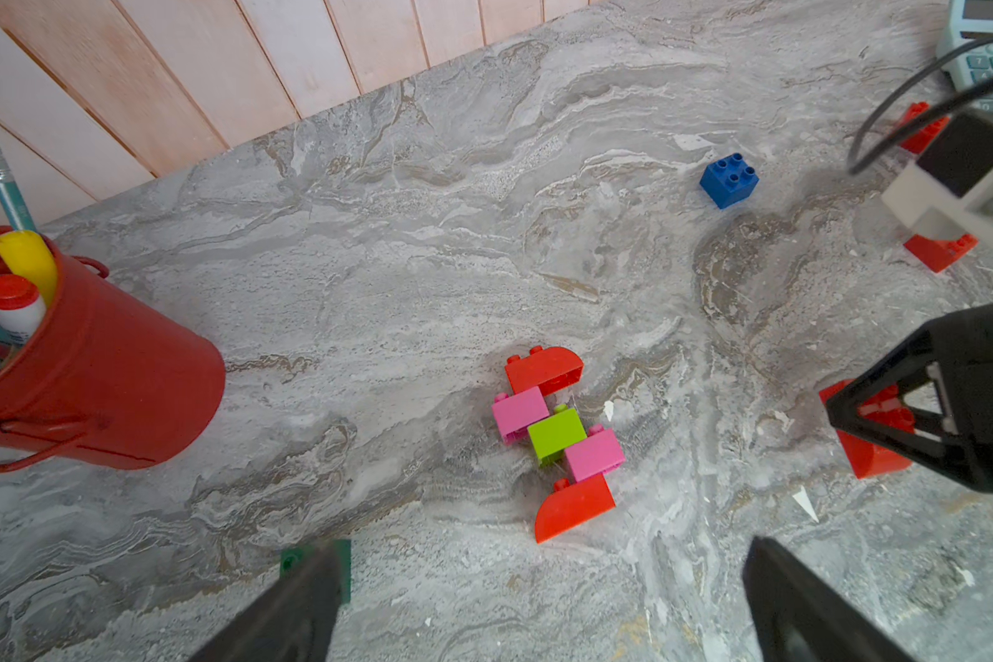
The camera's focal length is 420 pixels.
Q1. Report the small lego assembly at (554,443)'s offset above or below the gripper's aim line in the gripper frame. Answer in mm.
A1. Down by 83 mm

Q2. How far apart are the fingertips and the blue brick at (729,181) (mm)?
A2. 329 mm

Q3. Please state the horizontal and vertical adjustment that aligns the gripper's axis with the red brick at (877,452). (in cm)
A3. Right by 16.9 cm; down by 6.2 cm

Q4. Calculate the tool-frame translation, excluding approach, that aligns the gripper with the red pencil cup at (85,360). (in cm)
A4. Left by 22.8 cm; down by 2.1 cm

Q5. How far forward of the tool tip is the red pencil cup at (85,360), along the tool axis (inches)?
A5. 4.6 in

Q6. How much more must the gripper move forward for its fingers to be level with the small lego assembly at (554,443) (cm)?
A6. 12.9 cm

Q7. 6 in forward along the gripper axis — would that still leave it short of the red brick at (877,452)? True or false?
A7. False

